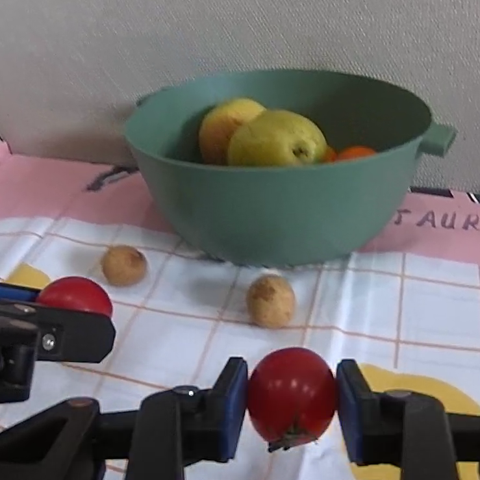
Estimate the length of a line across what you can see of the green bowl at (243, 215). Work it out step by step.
True size ≈ 15.1 cm
Edge pixels: (143, 177), (418, 159)
Size in pixels = √((418 − 143)² + (177 − 159)²) = 276 px
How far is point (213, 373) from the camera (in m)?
0.231
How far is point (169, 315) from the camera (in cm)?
26.3
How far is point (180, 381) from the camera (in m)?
0.228
